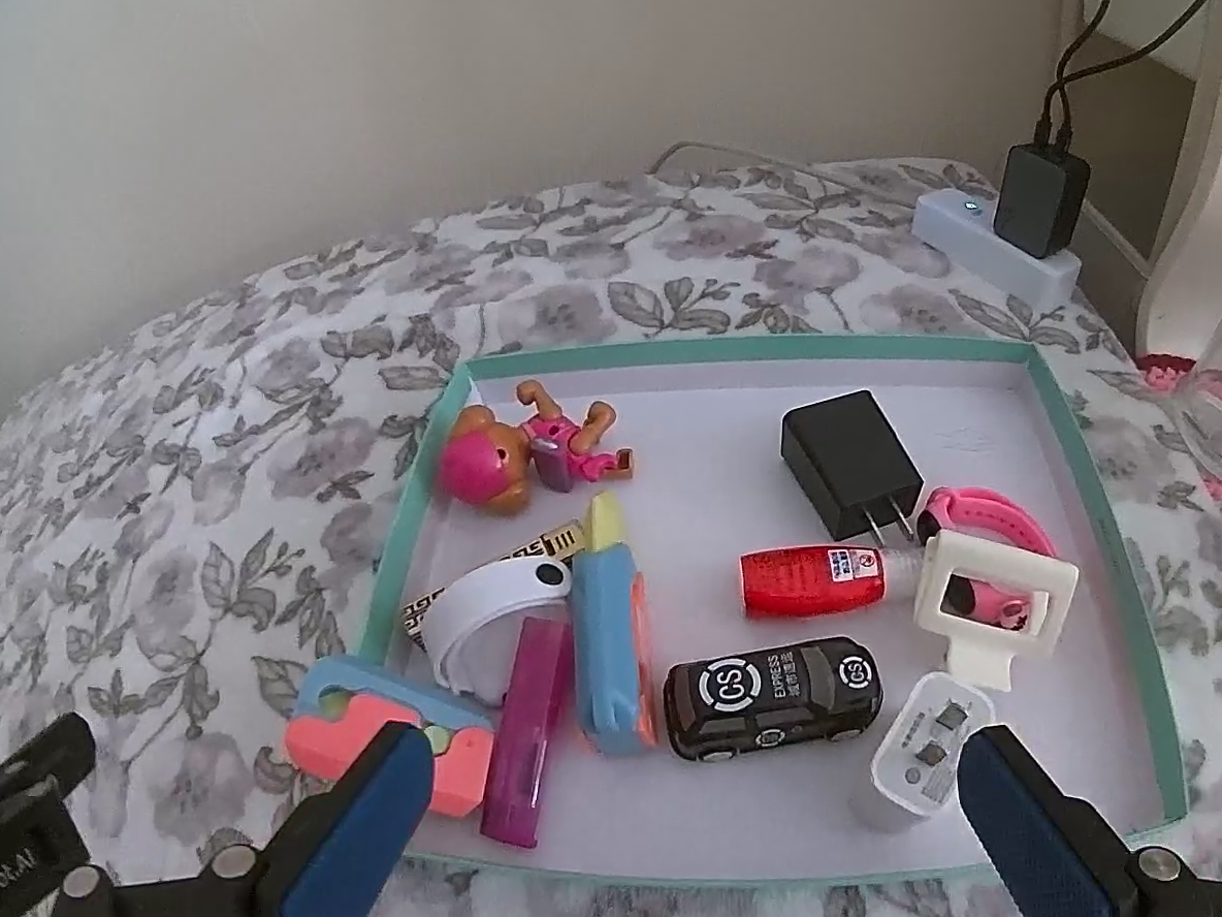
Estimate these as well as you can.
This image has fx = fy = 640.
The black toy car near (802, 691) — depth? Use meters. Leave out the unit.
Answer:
0.193
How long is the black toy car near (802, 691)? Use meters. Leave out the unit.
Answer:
0.072
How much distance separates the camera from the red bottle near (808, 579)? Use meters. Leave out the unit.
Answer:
0.222
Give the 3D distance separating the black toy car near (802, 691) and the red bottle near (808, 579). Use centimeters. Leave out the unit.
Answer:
4.5
